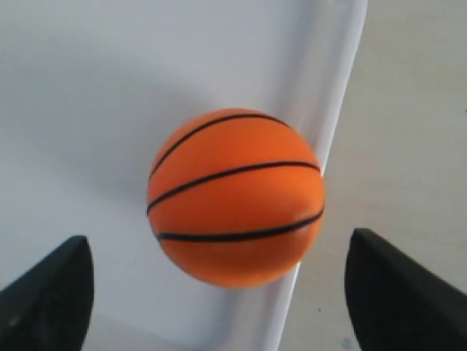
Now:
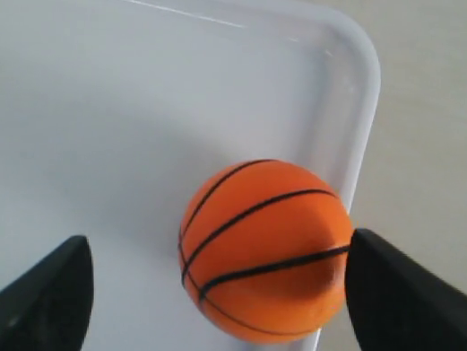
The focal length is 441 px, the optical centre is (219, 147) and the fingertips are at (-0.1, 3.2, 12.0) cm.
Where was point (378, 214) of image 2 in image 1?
[363, 144]
